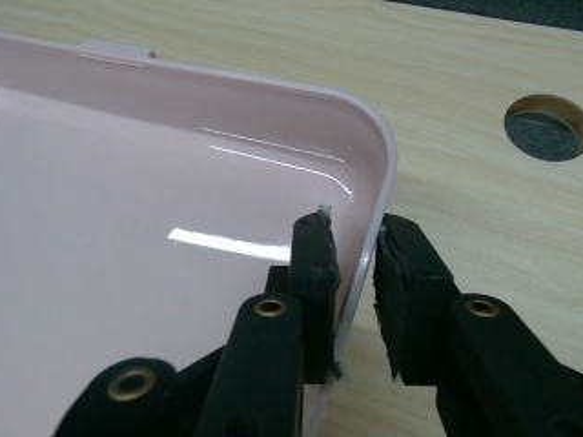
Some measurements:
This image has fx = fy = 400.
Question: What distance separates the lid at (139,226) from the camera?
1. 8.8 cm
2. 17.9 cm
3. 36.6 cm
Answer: 2

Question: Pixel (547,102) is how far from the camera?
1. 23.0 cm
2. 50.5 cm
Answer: 1

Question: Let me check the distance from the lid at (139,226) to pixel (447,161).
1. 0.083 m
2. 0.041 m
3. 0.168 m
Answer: 3

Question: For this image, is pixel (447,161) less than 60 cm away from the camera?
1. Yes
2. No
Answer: 1

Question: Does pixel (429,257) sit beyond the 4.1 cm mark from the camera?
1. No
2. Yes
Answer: 2

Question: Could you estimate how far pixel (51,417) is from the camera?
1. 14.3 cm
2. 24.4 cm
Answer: 1

